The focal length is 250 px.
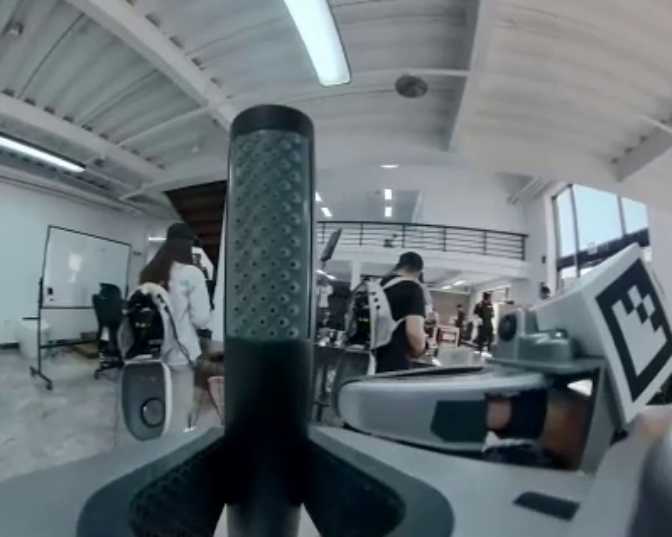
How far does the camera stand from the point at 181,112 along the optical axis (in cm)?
201.5

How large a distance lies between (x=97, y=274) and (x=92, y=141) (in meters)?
1.612

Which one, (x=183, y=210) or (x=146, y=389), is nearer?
(x=146, y=389)

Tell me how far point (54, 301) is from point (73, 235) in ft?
2.566

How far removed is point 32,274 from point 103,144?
2.245m

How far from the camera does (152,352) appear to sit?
1054 millimetres

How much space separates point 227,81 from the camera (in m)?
1.760

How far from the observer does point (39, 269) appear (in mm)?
2125

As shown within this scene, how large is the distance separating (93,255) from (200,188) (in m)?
1.794

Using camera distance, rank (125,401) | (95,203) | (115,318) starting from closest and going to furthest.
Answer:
(125,401)
(115,318)
(95,203)

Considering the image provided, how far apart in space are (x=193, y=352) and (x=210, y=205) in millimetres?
3017

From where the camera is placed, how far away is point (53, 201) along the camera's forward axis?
230.1 cm

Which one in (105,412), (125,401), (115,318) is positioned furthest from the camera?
(115,318)

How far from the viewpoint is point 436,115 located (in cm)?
218.1

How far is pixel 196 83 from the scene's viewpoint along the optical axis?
5.109ft

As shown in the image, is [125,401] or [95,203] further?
[95,203]

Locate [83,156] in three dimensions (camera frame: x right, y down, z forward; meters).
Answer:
(-3.039, -1.626, 2.149)

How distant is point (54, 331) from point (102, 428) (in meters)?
2.687

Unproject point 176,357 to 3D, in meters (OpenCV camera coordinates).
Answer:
(-0.832, 0.466, 1.114)

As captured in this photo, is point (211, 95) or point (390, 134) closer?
point (211, 95)

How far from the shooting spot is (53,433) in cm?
83.8

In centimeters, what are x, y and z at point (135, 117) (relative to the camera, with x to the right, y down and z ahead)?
(-187.3, -164.9, 191.5)

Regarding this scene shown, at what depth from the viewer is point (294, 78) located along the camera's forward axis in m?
1.812
